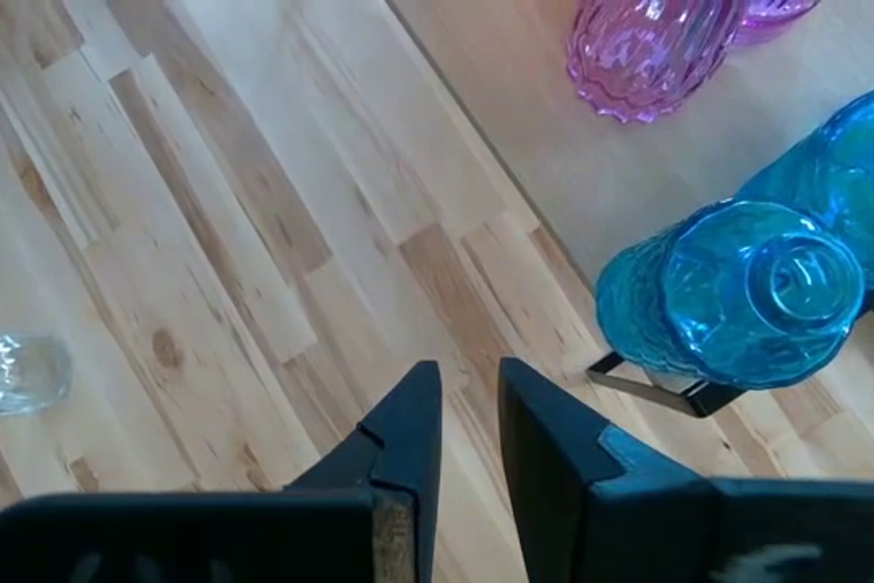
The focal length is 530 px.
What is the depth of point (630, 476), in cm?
6.1
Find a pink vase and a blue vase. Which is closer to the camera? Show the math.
Pink vase: pixel (644, 42), depth ≈ 21.5 cm
Blue vase: pixel (730, 297), depth ≈ 15.0 cm
Comparison: 15.0 < 21.5
Answer: blue vase
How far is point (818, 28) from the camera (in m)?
0.256
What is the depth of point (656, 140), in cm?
25.6
